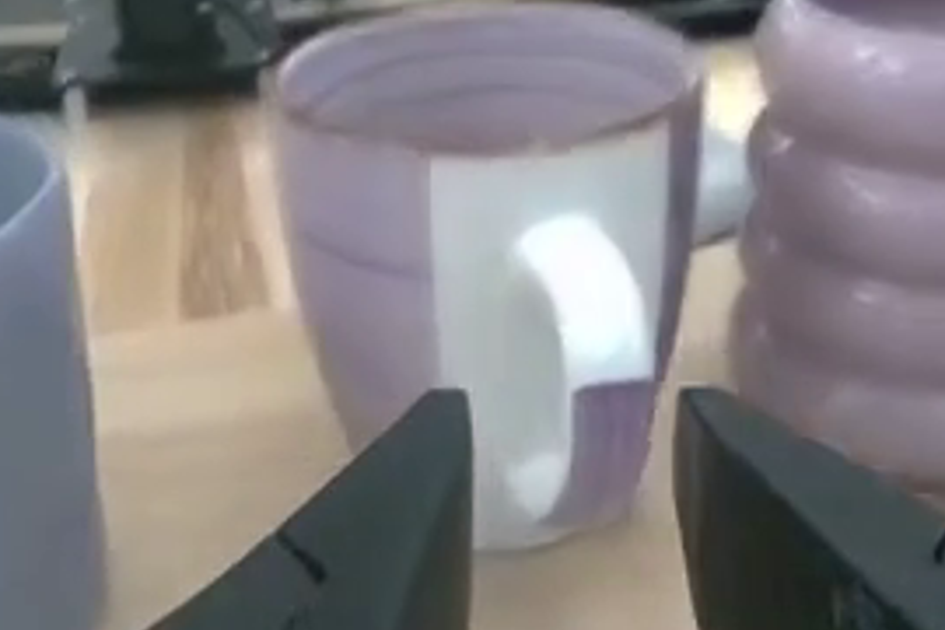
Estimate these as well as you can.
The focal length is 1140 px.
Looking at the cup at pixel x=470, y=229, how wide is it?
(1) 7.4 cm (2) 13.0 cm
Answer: 1
